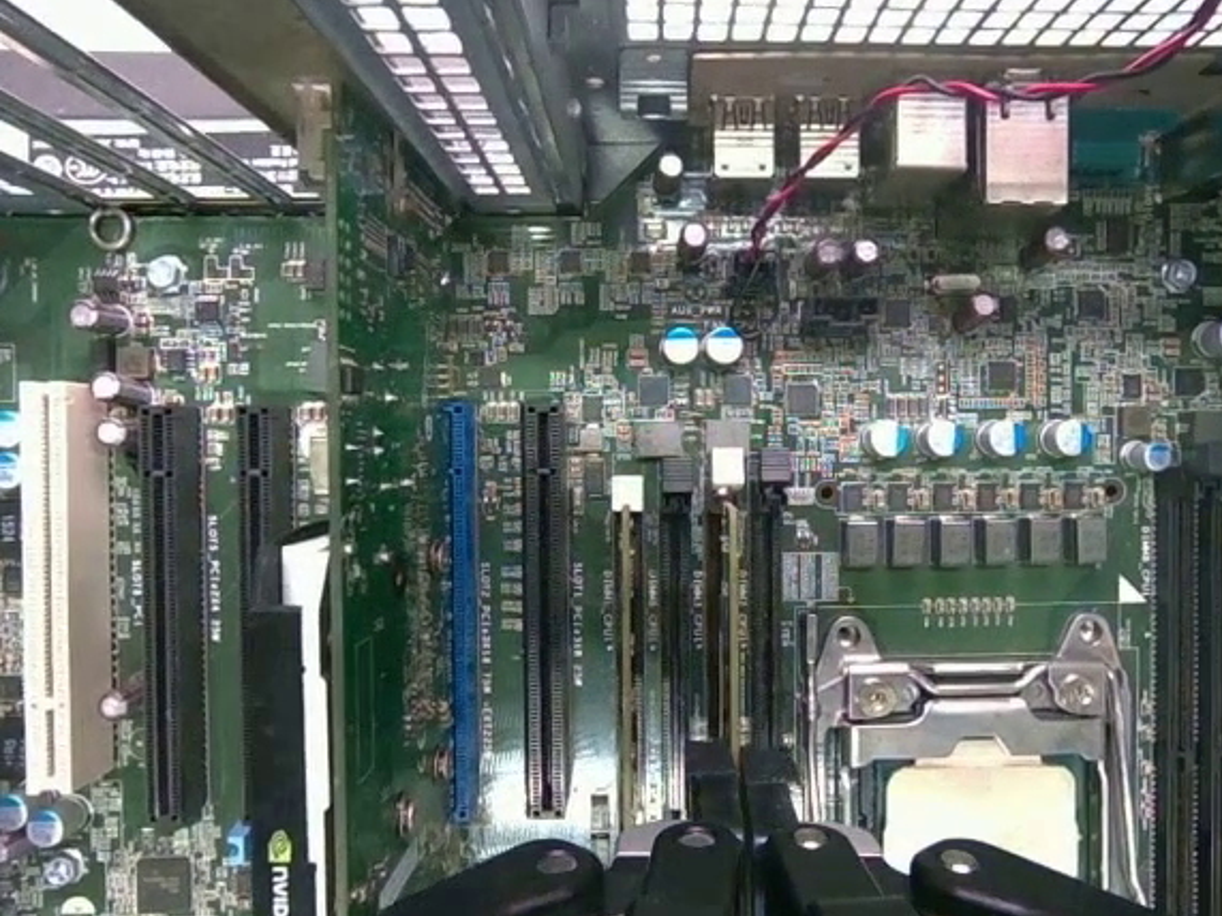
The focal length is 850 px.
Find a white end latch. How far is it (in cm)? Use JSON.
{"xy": [728, 465], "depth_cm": 17.3}
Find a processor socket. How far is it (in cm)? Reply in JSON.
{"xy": [974, 775], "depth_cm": 18.7}
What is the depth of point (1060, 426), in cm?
18.6
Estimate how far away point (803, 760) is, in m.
0.191
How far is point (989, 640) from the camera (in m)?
0.194
